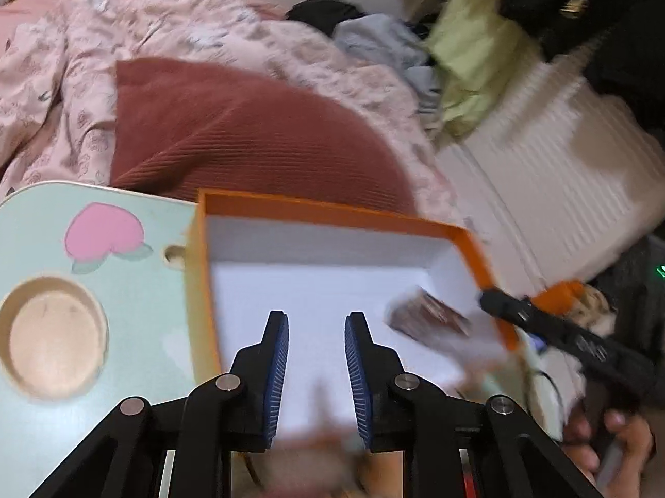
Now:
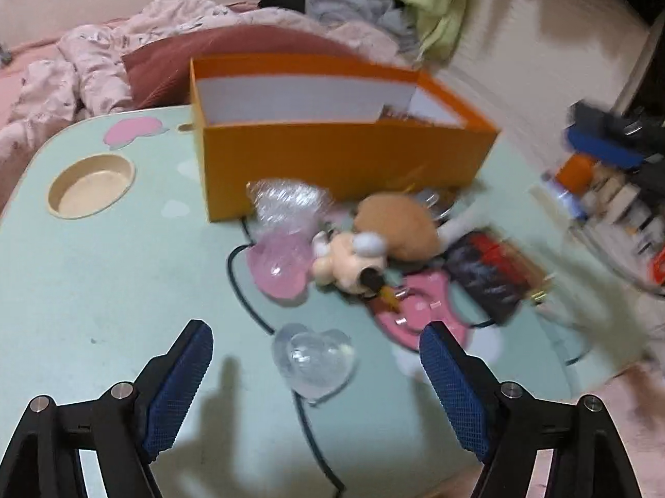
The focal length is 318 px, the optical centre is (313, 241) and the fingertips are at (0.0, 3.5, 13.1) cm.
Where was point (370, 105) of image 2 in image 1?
[393, 266]
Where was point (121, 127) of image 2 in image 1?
[91, 223]
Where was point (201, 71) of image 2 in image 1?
[212, 205]
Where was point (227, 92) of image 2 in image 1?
[237, 236]
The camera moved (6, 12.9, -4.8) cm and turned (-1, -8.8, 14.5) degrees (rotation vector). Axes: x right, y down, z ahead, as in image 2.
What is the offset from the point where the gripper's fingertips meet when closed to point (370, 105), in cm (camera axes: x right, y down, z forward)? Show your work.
In image 1: (393, 266)
Lens distortion: too large to triangulate
Depth ~ 31.2 cm
Right of the camera ~ 6.0 cm
Down from the camera ~ -14.5 cm
Offset = (right, down, depth) - fingertips = (6.0, -14.5, 31.2) - (0.0, 3.5, 13.1) = (6.0, -18.0, 18.1) cm
Is that point where the fingertips would close? no
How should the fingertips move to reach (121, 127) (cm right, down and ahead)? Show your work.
In image 1: (91, 223)
Lens distortion: too large to triangulate
Depth ~ 25.1 cm
Right of the camera ~ -18.5 cm
Down from the camera ~ -11.0 cm
Offset = (right, down, depth) - fingertips = (-18.5, -11.0, 25.1) - (0.0, 3.5, 13.1) = (-18.5, -14.5, 12.0) cm
Is that point where the fingertips would close? no
